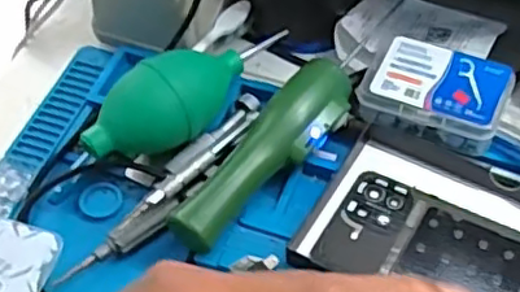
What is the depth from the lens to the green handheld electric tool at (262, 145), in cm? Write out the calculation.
Edges: (179, 239), (347, 70)
Actual span parallel to the image plane ≈ 13.8 cm
Span in the image = √((347 − 179)² + (239 − 70)²) = 238 px
Focal length ≈ 720 px
Distance from the camera = focal length × actual span / span in the image = 720 × 13.8 / 238 = 41.7 cm
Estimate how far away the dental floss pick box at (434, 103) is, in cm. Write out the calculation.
Edges: (367, 70), (502, 114)
Actual span parallel to the image plane ≈ 8.7 cm
Span in the image = √((502 − 367)² + (114 − 70)²) = 142 px
Distance from the camera = focal length × actual span / span in the image = 720 × 8.7 / 142 = 44.1 cm
